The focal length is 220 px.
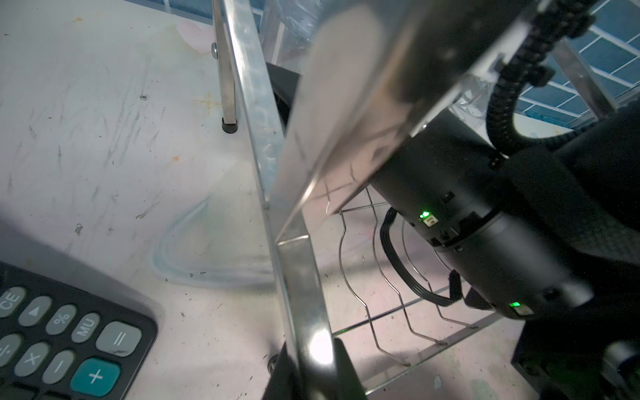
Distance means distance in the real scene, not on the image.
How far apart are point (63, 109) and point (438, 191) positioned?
0.311m

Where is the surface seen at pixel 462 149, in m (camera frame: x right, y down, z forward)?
(0.068, -0.029, 0.101)

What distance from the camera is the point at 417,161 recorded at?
10.4 cm

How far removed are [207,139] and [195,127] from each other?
0.018 m

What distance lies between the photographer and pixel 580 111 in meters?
0.497

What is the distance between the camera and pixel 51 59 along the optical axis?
0.215m

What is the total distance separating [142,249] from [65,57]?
20.0 centimetres

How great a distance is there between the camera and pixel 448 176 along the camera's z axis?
0.328ft

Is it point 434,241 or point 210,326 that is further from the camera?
point 210,326

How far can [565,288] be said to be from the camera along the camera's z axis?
8.7 centimetres

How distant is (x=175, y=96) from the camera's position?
241 millimetres

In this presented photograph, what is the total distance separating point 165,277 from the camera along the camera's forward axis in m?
0.186

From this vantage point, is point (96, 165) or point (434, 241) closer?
point (434, 241)

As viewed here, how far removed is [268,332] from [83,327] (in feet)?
0.412

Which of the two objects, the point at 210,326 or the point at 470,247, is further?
the point at 210,326

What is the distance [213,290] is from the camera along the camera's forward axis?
19.4 cm

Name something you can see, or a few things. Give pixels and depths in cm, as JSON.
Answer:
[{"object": "black calculator", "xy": [52, 329], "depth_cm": 14.1}]

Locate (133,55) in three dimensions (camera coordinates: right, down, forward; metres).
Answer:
(-0.191, -0.164, 0.242)
